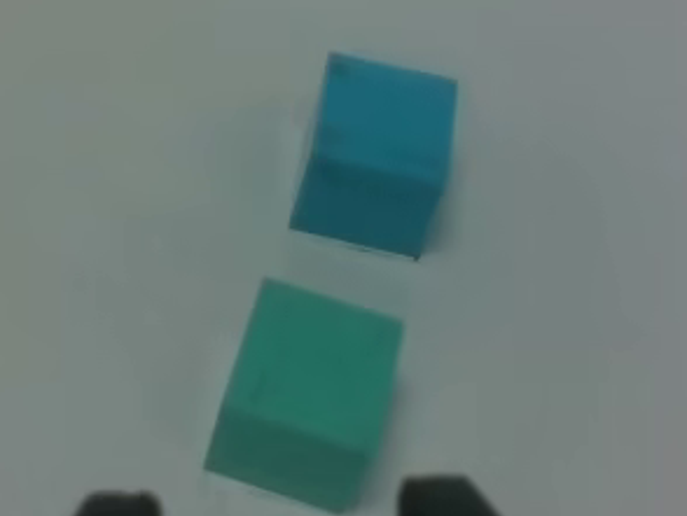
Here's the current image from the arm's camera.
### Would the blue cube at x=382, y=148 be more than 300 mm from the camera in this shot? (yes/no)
yes

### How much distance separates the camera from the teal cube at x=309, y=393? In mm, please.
Estimated at 360 mm.

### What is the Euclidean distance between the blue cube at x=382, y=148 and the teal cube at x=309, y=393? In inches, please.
Straight line: 3.3 in.

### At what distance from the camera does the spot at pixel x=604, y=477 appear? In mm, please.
Somewhere near 405 mm.

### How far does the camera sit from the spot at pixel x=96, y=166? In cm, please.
Close to 43.3 cm.

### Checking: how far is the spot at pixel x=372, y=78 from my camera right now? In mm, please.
That's 423 mm.

